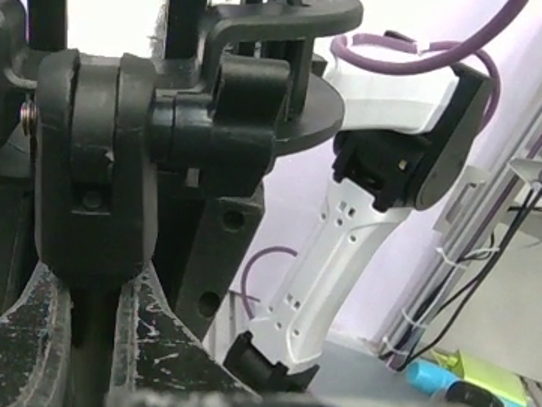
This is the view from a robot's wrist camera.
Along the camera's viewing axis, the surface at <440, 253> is 96.3 cm out.
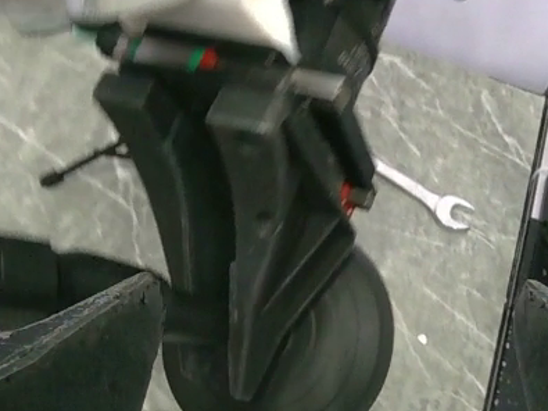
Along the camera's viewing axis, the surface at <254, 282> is 21.2 cm out.
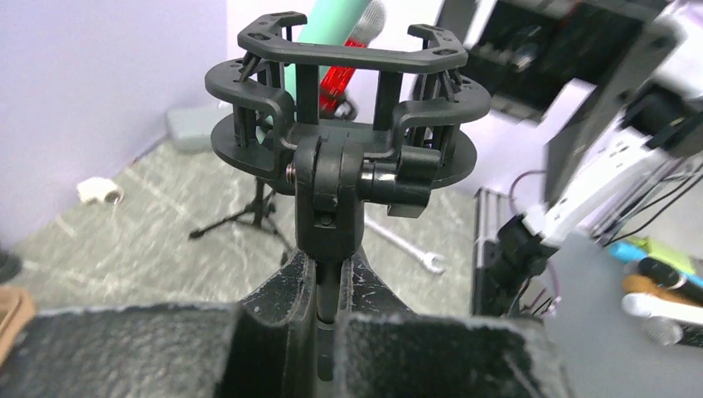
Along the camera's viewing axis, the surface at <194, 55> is 78.9 cm out.
